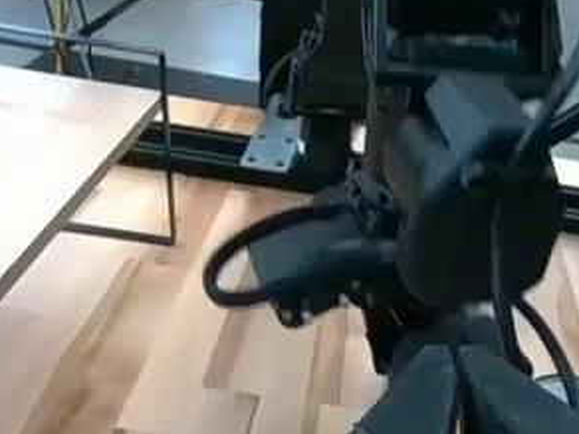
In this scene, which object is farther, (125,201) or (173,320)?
(125,201)

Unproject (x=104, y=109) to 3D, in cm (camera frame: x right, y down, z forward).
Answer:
(-13.0, -7.6, 49.6)

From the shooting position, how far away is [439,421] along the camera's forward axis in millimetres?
72

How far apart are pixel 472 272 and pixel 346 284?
82mm

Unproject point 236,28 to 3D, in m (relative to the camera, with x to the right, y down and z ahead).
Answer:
(-0.268, -1.033, 3.712)

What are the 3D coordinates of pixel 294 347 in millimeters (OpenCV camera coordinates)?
(5, 104, 509)

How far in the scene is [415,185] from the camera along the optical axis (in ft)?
0.760

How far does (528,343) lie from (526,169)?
353mm

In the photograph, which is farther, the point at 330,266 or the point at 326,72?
the point at 326,72

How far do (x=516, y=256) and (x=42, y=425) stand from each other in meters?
0.344

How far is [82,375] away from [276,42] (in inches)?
25.46

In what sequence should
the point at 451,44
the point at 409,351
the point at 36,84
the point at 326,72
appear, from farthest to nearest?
the point at 326,72, the point at 36,84, the point at 409,351, the point at 451,44

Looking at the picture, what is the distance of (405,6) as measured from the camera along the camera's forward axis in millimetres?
258

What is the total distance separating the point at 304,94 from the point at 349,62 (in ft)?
0.180

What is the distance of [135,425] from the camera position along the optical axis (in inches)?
17.45

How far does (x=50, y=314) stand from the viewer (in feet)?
1.736

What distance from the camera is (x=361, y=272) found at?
303 millimetres

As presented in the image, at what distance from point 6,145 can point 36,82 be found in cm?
9.8

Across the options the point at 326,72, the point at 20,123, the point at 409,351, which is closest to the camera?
the point at 409,351

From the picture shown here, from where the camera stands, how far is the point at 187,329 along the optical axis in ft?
1.707

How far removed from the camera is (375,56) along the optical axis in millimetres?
256

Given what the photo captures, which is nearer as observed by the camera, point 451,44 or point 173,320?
point 451,44

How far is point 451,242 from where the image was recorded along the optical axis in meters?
0.228
